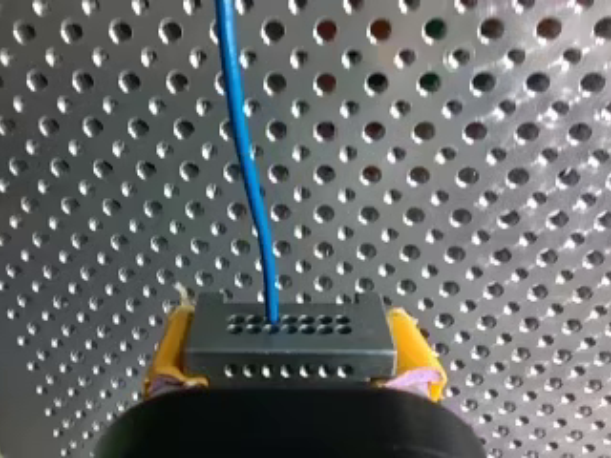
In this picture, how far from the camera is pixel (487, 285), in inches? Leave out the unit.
10.9

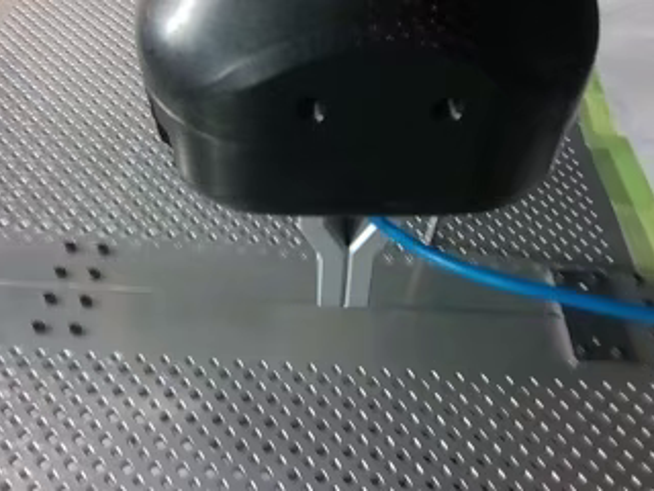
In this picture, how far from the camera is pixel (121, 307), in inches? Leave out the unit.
20.7

